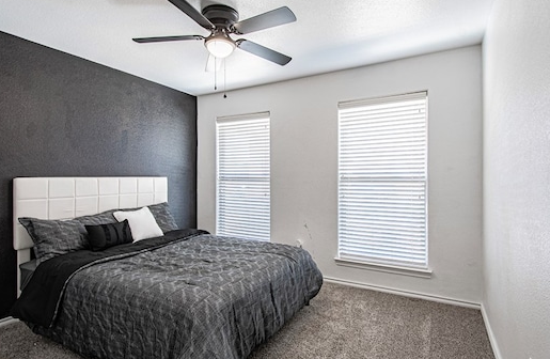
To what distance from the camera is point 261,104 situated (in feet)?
14.3

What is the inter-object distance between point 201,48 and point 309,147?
1.70 m

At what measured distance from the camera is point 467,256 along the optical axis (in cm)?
318

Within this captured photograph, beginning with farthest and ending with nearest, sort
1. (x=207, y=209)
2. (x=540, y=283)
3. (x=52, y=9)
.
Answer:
(x=207, y=209) > (x=52, y=9) > (x=540, y=283)

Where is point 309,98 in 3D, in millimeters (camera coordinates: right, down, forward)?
(426, -1011, 4017)

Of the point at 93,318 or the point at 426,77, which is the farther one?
the point at 426,77

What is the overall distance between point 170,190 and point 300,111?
212cm

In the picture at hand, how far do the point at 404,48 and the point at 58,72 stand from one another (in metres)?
3.47

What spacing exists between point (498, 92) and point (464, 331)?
1888mm

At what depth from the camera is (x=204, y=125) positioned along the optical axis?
4889 millimetres

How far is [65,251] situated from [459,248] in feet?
12.0

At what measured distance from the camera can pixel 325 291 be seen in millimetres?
3556

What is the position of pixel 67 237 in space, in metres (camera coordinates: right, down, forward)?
(-1.83, 0.51, 2.78)

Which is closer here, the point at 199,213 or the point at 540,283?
the point at 540,283

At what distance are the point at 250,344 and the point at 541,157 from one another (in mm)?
1868

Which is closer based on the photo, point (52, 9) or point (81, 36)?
point (52, 9)

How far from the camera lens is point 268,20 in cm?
211

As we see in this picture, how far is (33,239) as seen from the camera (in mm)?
2676

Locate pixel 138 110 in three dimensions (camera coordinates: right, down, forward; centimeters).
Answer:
(-174, -88, 403)

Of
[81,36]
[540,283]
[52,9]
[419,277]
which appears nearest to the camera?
[540,283]

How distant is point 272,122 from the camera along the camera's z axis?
14.0ft

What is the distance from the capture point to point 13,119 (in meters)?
2.84

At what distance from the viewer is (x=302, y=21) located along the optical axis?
2.64m
